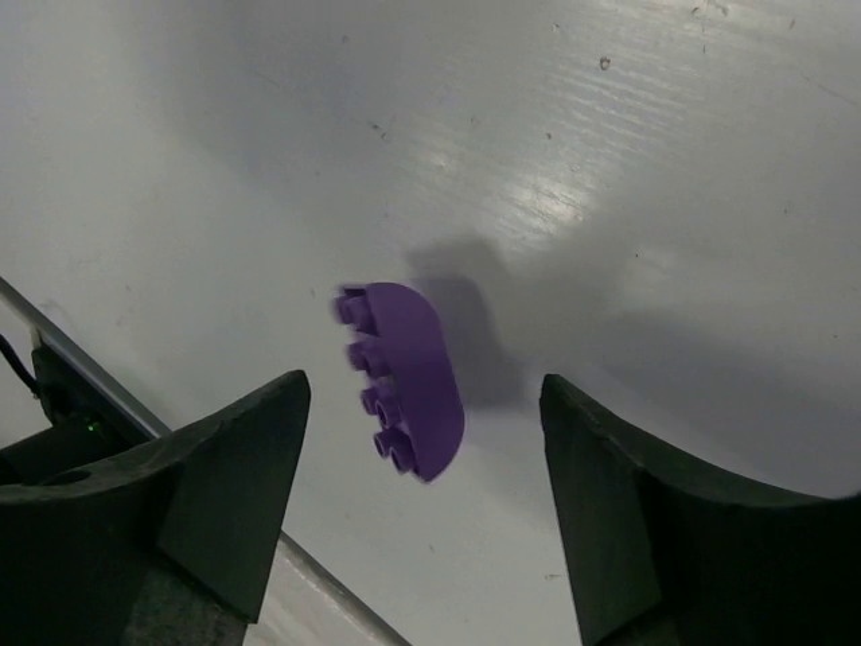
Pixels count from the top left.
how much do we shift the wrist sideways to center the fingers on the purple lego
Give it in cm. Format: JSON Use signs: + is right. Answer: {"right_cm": -0.8}
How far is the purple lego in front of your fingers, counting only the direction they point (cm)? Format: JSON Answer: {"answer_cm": 1.6}
